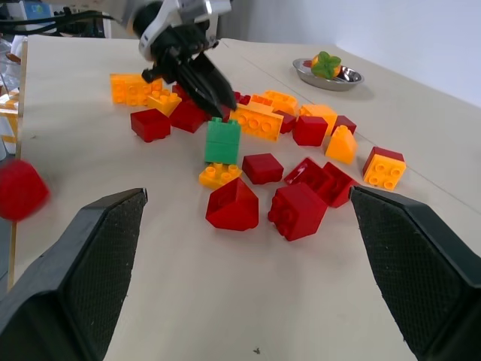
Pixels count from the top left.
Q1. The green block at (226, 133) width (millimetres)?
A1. 19

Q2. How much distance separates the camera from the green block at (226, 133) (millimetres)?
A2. 276

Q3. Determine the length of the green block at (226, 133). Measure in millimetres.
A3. 31

